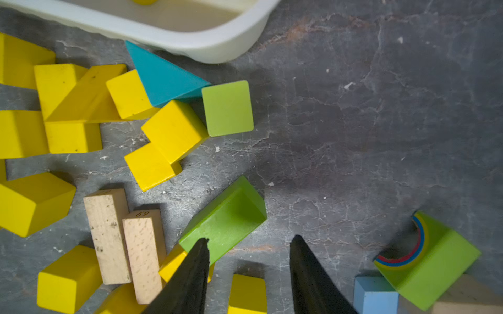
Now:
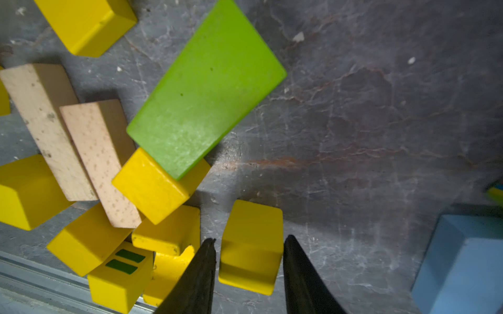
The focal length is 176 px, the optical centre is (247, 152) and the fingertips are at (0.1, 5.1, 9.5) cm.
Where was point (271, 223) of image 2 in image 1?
[258, 290]
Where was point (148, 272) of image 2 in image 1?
out of view
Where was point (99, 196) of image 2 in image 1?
[133, 279]
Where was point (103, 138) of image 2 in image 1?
[149, 238]
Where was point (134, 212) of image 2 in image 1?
[159, 290]
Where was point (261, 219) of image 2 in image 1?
[252, 289]
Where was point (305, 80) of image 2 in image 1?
[275, 203]
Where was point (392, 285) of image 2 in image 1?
out of view
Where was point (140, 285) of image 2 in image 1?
out of view
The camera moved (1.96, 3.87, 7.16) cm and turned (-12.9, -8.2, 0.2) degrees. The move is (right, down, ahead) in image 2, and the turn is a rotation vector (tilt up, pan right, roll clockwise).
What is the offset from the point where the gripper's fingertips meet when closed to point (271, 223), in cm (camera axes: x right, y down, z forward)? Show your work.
Same point in image 1: (258, 290)
Lens distortion: small, but non-square pixels can throw off triangulation
Depth by eye ≈ 9.8 cm
Right of the camera ≈ 1.4 cm
Down from the camera ≈ 3.7 cm
From the fingertips = (right, down, depth) - fingertips = (1.4, 3.7, 9.8) - (0.1, 5.1, 9.5) = (1.3, -1.4, 0.3) cm
Between the fingers? maybe
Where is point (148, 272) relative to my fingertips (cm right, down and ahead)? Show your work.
Same point in image 1: out of view, so can't triangulate
Depth by eye ≈ 13.2 cm
Right of the camera ≈ -7.4 cm
Down from the camera ≈ 8.5 cm
From the fingertips = (right, down, depth) - fingertips = (-7.4, 8.5, 13.2) - (0.1, 5.1, 9.5) = (-7.5, 3.4, 3.7) cm
Between the fingers? no
